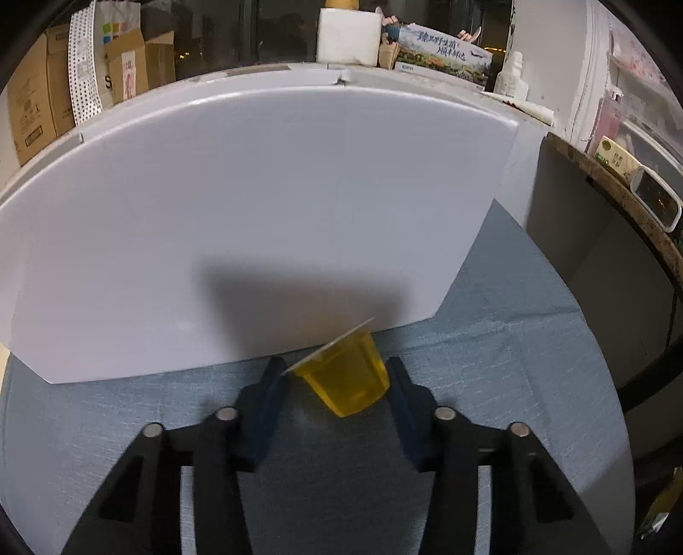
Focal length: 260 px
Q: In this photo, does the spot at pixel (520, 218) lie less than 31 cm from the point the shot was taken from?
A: no
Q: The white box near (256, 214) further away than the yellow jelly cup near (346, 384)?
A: no
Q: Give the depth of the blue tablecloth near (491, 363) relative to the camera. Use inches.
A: approximately 5.3 in
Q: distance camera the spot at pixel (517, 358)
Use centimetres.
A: approximately 13.8 cm
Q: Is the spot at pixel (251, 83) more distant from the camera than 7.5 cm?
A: yes
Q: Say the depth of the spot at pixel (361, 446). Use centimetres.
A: approximately 10.6 cm
